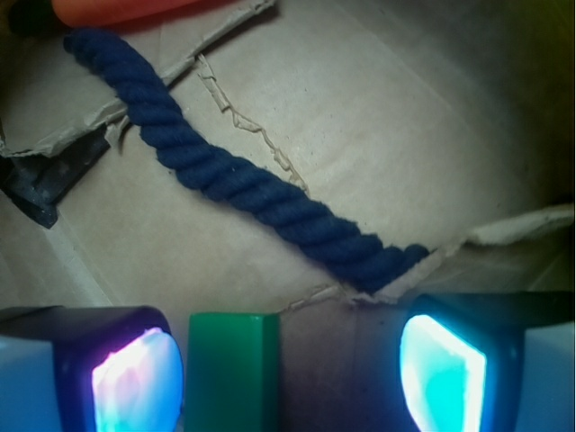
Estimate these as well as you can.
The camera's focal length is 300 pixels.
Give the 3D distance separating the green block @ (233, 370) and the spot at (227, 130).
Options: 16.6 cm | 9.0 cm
9.0 cm
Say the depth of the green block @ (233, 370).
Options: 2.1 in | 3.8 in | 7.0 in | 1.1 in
3.8 in
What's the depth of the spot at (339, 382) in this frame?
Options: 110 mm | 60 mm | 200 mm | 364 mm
110 mm
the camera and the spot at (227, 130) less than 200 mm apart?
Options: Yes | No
Yes
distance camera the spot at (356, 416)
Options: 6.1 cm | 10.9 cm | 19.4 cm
10.9 cm
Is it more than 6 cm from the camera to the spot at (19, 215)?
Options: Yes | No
Yes
